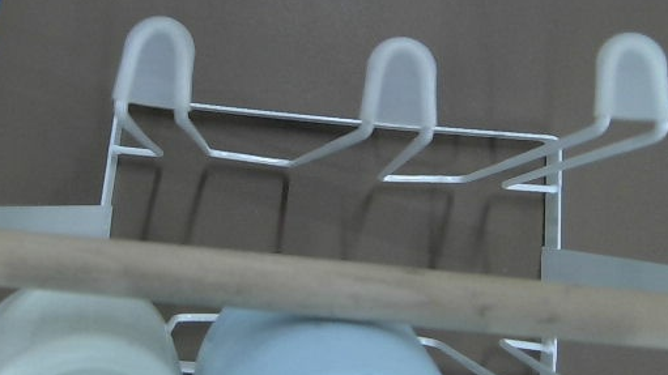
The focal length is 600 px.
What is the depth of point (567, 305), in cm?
13.9
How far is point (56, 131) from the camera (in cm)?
31.6
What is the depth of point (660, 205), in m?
0.32
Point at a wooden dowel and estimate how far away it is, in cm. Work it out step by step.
Pixel: (175, 275)
Edges: (314, 314), (319, 258)
Span in pixels = √((319 − 314)² + (314 − 258)²) = 56 px
Physical span ≈ 1.3 cm
Depth = focal length × physical span ÷ span in pixels = 600 × 1.3 ÷ 56 = 13.9 cm
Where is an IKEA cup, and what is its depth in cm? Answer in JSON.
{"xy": [52, 361], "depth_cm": 15.2}
